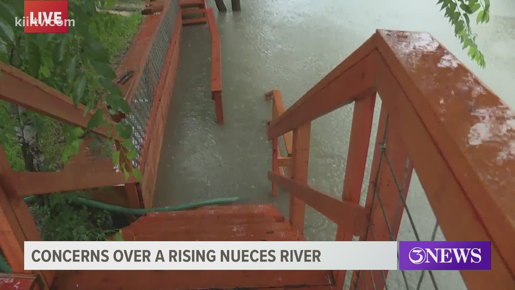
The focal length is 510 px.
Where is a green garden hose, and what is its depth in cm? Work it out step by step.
Pixel: (146, 211)
Edge pixels: (25, 200), (240, 198)
Apparent size = √((240 − 25)² + (200 − 198)²) = 215 px
Physical size ≈ 135.0 cm
Depth = focal length × physical size / apparent size = 510 × 135.0 / 215 = 320.2 cm
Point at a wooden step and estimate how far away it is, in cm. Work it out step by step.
Pixel: (192, 280)
Edge pixels: (56, 280), (330, 280)
Apparent size = 330 − 56 = 274 px
Physical size ≈ 99.0 cm
Depth = focal length × physical size / apparent size = 510 × 99.0 / 274 = 184.3 cm
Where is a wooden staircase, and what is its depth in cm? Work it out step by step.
Pixel: (204, 231)
Edge pixels: (58, 272), (303, 239)
Apparent size = √((303 − 58)² + (272 − 239)²) = 247 px
Physical size ≈ 112.1 cm
Depth = focal length × physical size / apparent size = 510 × 112.1 / 247 = 231.5 cm
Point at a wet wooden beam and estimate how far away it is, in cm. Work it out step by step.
Pixel: (162, 87)
Edge pixels: (142, 170), (180, 18)
Apparent size = √((180 − 142)² + (170 − 18)²) = 157 px
Physical size ≈ 148.1 cm
Depth = focal length × physical size / apparent size = 510 × 148.1 / 157 = 481.1 cm
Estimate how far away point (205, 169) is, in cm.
419.7
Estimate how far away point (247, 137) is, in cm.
466.5
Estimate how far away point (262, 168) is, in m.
4.29
